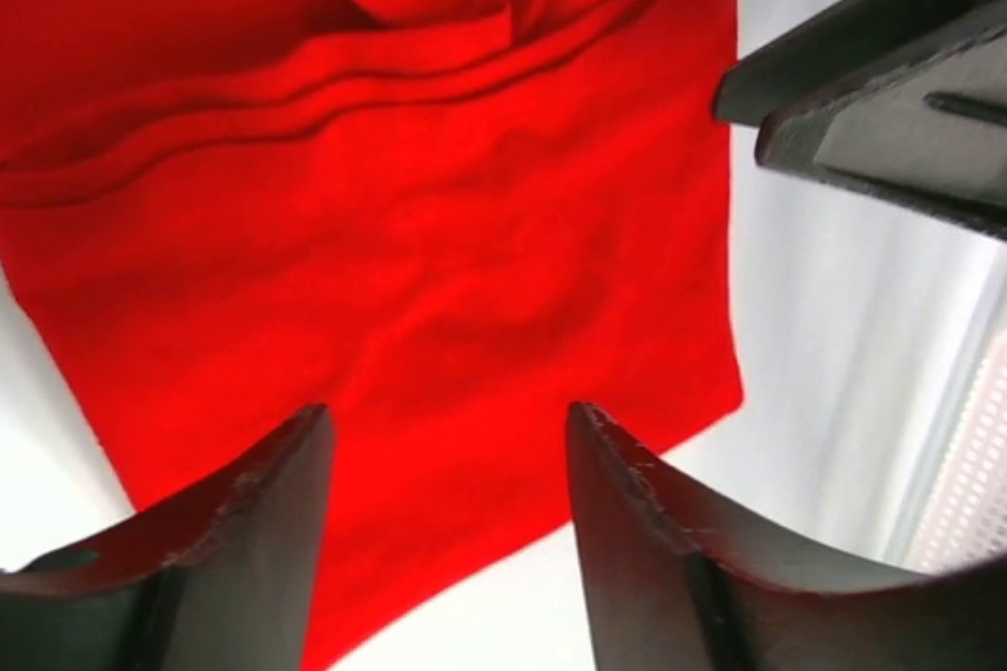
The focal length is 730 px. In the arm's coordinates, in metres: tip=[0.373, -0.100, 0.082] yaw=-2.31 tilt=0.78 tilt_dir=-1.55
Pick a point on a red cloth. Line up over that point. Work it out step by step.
Red cloth: at (361, 143)
Going straight down, the gripper lands at: (320, 332)
Error right in the image ≈ 0.012 m
Error up in the image ≈ 0.049 m
Image right, in the arm's axes = (cos(yaw), sin(yaw)) = (cos(-2.31), sin(-2.31)) = (-0.674, -0.739)
Image up, in the arm's axes = (-sin(yaw), cos(yaw)) = (0.739, -0.674)
Move = error right × image right + error up × image up = 0.012 × (-0.674, -0.739) + 0.049 × (0.739, -0.674) = (0.028, -0.042) m
Goal = tip + move = (0.373, -0.100) + (0.028, -0.042) = (0.401, -0.142) m
Length of the move = √(0.028² + (-0.042)²) = 0.050 m
Already lined up (within 0.02 m)? 0.050 ≥ 0.02, so no
